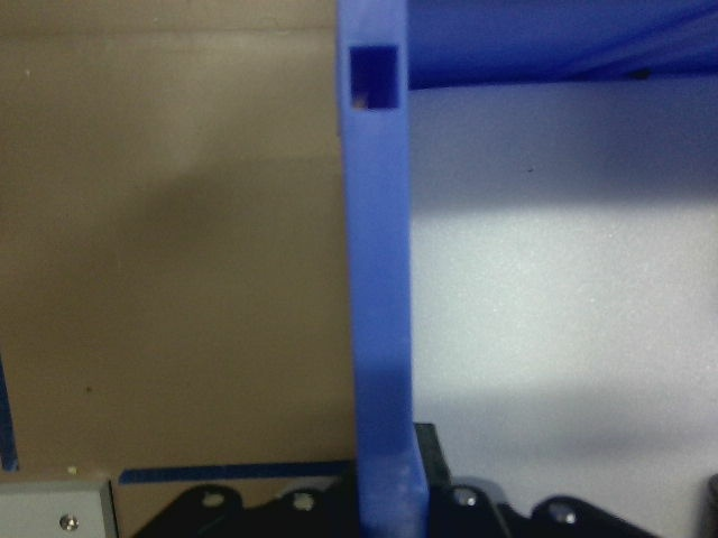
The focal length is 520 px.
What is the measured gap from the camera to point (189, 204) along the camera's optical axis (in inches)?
11.05

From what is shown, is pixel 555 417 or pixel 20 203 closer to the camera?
pixel 555 417

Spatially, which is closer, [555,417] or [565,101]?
[565,101]

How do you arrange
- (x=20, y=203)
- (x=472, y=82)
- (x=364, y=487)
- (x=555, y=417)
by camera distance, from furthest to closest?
(x=20, y=203) → (x=555, y=417) → (x=472, y=82) → (x=364, y=487)

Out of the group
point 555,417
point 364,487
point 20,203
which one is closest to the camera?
point 364,487

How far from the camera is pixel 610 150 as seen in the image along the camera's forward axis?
0.218 meters

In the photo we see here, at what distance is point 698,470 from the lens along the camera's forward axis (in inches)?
9.61

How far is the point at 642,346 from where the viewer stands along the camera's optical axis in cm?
23.2

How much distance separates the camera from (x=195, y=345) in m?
0.296

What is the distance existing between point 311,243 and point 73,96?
0.473ft

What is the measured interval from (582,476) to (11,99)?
0.340 meters

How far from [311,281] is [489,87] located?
0.140 metres

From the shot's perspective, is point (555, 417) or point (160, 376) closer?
point (555, 417)

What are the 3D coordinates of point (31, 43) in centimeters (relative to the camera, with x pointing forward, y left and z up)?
(26.2, 16.9, 11.5)

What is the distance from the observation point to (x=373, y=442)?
0.329 ft

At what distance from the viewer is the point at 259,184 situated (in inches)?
11.05

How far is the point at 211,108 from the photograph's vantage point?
0.272 meters

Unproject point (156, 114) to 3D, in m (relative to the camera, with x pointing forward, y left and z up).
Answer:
(0.271, 0.108, 0.080)

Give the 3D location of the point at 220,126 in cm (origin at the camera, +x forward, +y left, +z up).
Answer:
(27.4, 7.6, 7.5)

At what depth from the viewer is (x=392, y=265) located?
0.288ft

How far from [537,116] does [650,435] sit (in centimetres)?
15.5

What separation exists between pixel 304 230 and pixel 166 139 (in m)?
0.087
